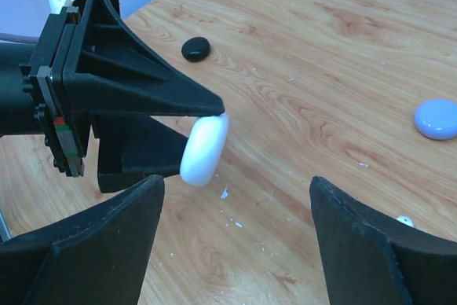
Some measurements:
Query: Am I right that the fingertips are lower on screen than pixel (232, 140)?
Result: Yes
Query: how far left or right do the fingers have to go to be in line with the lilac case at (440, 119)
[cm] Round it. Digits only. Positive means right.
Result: 21
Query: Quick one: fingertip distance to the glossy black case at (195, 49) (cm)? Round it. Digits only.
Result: 40
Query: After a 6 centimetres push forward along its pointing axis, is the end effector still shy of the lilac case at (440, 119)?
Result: Yes
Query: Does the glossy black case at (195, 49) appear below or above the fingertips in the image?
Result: Above
